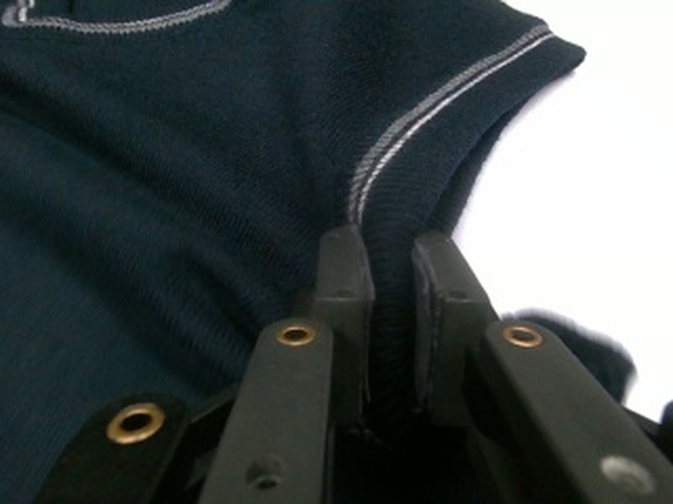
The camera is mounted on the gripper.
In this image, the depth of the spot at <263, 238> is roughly 130 mm.
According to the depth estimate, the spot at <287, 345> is 69 mm from the camera.
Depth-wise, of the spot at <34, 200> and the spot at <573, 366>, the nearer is the spot at <573, 366>.
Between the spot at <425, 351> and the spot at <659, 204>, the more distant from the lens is the spot at <659, 204>.
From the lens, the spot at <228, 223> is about 134 mm away.
